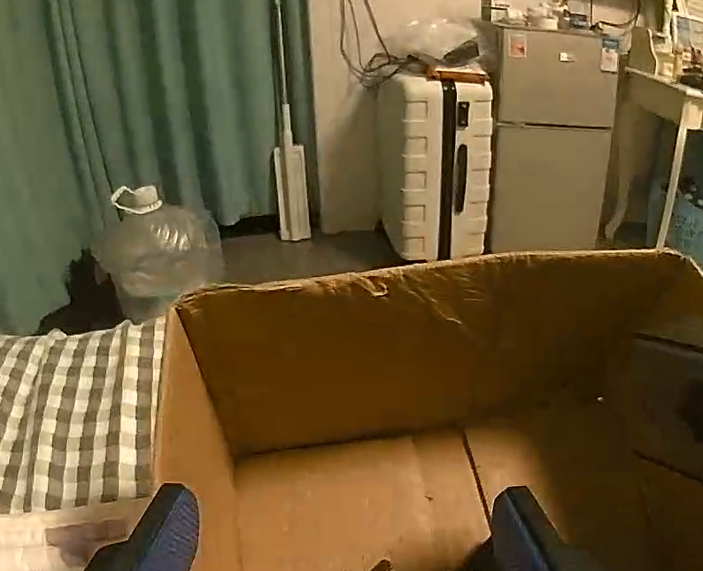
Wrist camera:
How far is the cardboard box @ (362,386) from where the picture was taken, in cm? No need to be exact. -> 23cm
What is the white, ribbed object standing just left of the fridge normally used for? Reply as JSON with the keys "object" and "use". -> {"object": "suitcase", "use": "carrying clothes and belongings when travelling"}
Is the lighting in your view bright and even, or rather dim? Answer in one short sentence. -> The lighting is rather dim, with shadows inside the box and around the room.
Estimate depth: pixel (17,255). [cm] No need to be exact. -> 141cm
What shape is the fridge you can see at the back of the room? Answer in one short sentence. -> It is an upright rectangular block.
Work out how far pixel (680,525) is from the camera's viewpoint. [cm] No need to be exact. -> 20cm
